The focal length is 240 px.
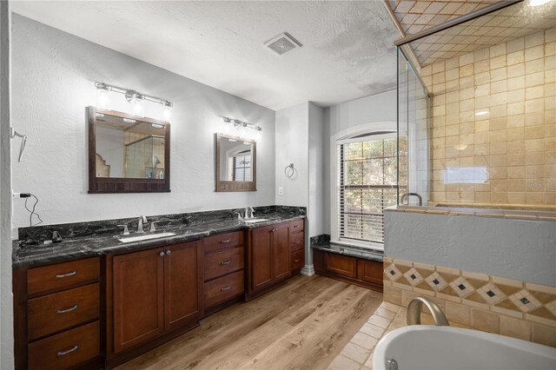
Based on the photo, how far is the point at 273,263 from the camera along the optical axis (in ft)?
9.95

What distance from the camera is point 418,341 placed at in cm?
100

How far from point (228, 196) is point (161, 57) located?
177cm

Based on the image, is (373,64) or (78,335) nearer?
(78,335)

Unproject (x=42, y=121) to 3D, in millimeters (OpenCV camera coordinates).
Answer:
(-1877, -508, 1871)

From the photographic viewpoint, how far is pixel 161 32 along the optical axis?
1995 mm

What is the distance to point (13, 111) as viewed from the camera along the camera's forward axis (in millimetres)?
1753

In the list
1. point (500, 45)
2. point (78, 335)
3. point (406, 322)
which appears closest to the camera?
point (406, 322)

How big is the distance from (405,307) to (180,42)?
2651 mm

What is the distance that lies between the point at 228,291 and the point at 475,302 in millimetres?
2160

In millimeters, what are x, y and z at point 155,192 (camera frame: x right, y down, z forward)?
(-1312, 79, 2510)

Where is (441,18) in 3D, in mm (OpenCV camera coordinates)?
(1185, -1204, 1702)

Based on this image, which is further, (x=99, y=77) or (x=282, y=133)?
(x=282, y=133)

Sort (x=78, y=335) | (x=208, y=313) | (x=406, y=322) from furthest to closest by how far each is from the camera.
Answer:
(x=208, y=313) → (x=78, y=335) → (x=406, y=322)

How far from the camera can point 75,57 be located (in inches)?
80.4

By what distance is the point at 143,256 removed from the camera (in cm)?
186

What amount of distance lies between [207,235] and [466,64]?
289cm

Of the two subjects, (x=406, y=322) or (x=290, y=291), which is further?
(x=290, y=291)

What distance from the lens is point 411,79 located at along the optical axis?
2.09 metres

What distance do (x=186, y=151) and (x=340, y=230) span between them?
257 cm

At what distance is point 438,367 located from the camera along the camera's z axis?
3.27 ft

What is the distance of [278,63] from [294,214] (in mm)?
2103

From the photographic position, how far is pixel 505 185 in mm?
1903
